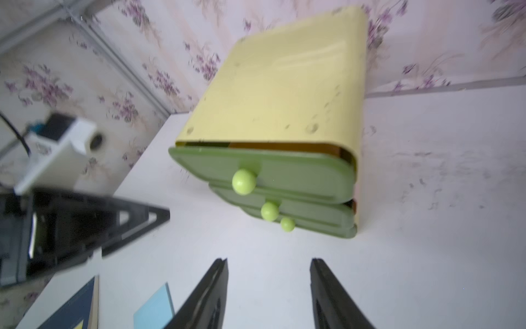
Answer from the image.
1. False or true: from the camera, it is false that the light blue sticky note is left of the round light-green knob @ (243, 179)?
false
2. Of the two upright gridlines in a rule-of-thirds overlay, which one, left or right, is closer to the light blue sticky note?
left
